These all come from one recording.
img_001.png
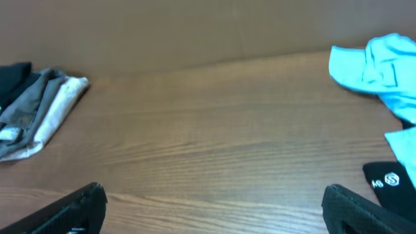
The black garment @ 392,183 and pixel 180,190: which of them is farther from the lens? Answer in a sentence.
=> Pixel 180,190 is the more distant one.
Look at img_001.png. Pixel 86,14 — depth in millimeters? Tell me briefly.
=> 580 mm, roughly.
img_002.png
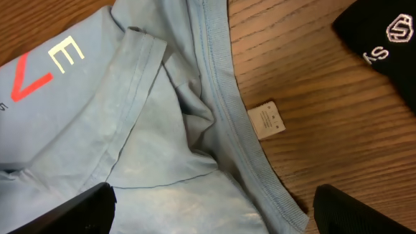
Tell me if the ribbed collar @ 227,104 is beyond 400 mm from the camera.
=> Nope.
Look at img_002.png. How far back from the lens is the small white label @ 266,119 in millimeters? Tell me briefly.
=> Roughly 194 mm from the viewpoint.
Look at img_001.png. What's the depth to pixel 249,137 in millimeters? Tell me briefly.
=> Estimated at 470 mm.
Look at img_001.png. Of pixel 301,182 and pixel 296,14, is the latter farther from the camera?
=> Yep.
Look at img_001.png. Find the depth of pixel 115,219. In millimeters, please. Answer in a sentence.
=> Its depth is about 446 mm.
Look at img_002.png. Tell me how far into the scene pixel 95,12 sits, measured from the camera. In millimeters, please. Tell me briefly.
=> 205 mm, roughly.
